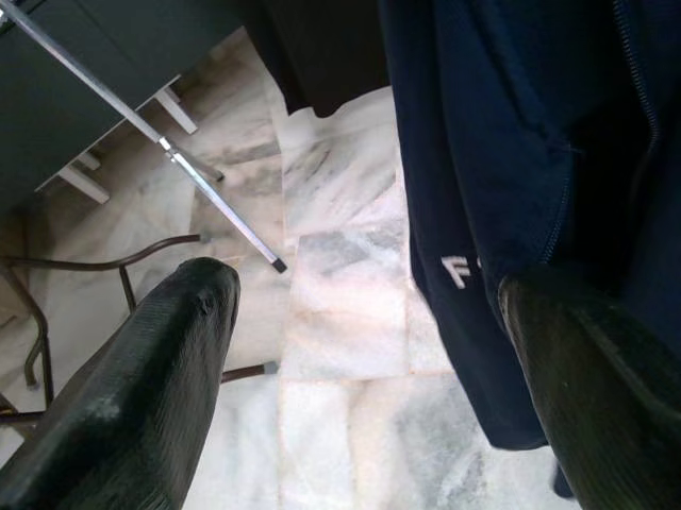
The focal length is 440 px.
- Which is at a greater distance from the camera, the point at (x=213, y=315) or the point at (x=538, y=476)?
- the point at (x=538, y=476)
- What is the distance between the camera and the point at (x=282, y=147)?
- approximately 1.225 m
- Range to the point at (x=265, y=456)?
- approximately 0.790 m
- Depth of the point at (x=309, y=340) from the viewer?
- approximately 0.876 m
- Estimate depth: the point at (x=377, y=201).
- approximately 0.989 m
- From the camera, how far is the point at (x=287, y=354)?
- approximately 0.878 m
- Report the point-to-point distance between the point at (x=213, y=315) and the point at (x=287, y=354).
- approximately 0.826 m
